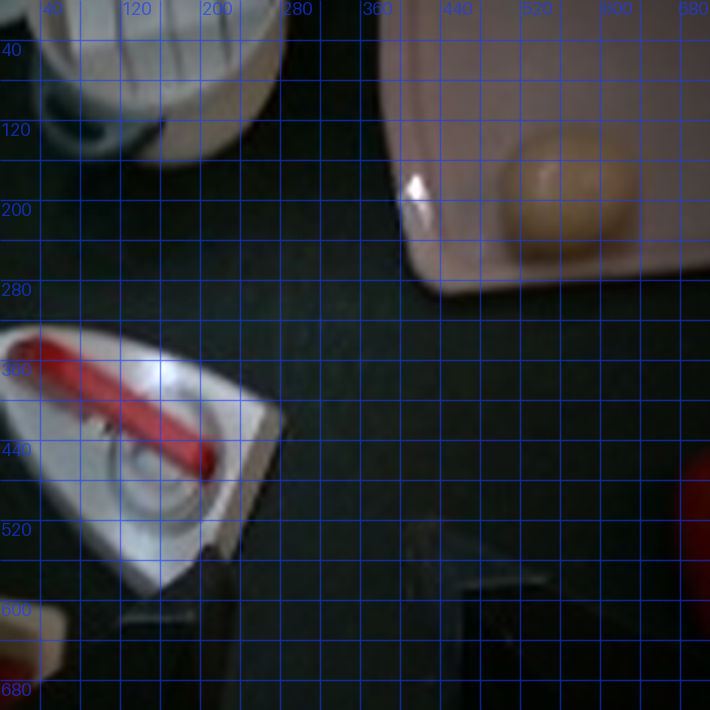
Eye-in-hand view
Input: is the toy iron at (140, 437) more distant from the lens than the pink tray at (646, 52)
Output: no
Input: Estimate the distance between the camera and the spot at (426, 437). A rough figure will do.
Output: 371mm
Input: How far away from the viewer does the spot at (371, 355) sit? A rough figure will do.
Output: 380mm
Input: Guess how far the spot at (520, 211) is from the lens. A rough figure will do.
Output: 373mm
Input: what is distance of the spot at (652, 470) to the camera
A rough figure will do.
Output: 372mm
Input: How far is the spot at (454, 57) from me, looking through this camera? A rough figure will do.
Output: 418mm
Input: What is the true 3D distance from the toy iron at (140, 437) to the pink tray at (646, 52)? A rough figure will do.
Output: 275mm
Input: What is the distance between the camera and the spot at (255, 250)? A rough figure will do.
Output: 392mm
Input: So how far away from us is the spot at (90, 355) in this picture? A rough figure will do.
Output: 339mm
